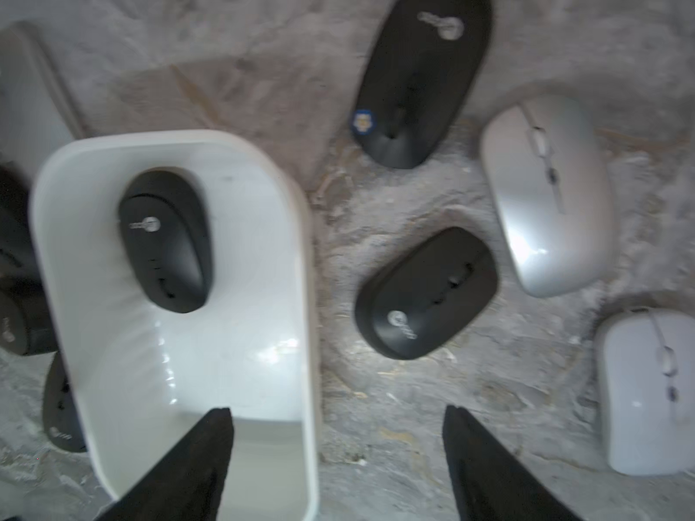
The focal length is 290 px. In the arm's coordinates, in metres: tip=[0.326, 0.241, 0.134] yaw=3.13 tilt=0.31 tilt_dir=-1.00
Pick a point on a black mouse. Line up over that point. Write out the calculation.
Black mouse: pixel (166, 244)
Where the gripper would land: (368, 309)
Offset right in the image ≈ -0.136 m
Offset up in the image ≈ 0.035 m
Image right, in the arm's axes = (cos(yaw), sin(yaw)) = (cos(3.13), sin(3.13)) = (-1.000, 0.012)
Image up, in the arm's axes = (-sin(yaw), cos(yaw)) = (-0.012, -1.000)
Move = offset right × image right + offset up × image up = -0.136 × (-1.000, 0.012) + 0.035 × (-0.012, -1.000) = (0.136, -0.037) m
Goal = tip + move = (0.326, 0.241) + (0.136, -0.037) = (0.462, 0.204) m
Length of the move = √(0.136² + (-0.037)²) = 0.141 m
Lined up already (within 0.02 m)? 0.141 ≥ 0.02, so no
